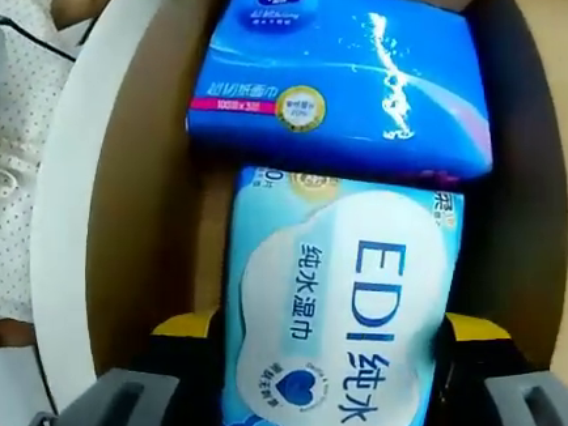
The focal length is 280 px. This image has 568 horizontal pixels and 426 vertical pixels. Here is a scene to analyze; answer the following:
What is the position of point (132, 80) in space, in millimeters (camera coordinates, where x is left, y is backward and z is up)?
(51, -73, 42)

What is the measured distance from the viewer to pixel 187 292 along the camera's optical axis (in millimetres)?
146

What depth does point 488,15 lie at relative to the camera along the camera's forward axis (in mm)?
85

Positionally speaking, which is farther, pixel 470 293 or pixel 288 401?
pixel 470 293

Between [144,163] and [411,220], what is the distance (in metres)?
0.099

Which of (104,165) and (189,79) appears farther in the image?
(189,79)

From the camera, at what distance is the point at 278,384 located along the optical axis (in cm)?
8.6

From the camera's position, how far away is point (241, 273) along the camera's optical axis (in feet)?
0.314

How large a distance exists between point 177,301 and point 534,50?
20.8 centimetres

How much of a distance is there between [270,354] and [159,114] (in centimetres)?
9.7

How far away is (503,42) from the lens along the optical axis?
81 millimetres

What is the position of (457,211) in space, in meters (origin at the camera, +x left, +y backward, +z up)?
(-0.069, -0.095, 0.000)

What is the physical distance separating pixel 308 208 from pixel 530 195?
0.090 meters

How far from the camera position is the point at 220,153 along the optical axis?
119 millimetres

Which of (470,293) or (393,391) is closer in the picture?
(393,391)

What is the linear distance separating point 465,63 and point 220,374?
16.6 cm

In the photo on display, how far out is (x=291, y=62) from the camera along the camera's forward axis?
97 mm

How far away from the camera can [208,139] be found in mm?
107

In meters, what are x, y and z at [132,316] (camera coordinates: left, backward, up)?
(0.059, -0.089, -0.040)

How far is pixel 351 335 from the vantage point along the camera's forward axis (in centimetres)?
8.6

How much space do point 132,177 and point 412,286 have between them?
10.5cm
